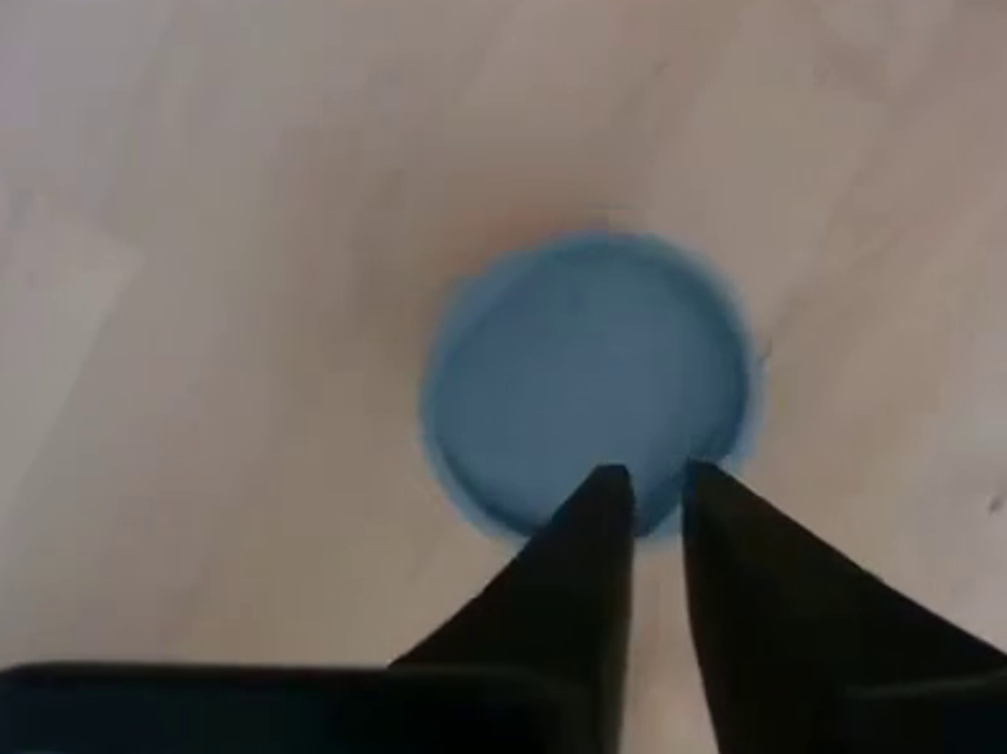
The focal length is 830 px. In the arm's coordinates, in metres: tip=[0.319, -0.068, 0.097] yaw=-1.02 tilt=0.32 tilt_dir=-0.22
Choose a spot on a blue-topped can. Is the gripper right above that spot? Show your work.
Blue-topped can: at (594, 384)
Where the gripper would land: (572, 421)
Gap right in the image ≈ 0.004 m
Gap up in the image ≈ 0.007 m
Image right, in the arm's axes = (cos(yaw), sin(yaw)) = (cos(-1.02), sin(-1.02)) = (0.523, -0.852)
Image up, in the arm's axes = (-sin(yaw), cos(yaw)) = (0.852, 0.523)
Move = gap right × image right + gap up × image up = 0.004 × (0.523, -0.852) + 0.007 × (0.852, 0.523) = (0.008, 0.000) m
Target = tip + move = (0.319, -0.068) + (0.008, 0.000) = (0.327, -0.068) m
Distance to move = √(0.008² + 0.000²) = 0.008 m
Lined up (within 0.02 m)? 0.008 < 0.02, so yes
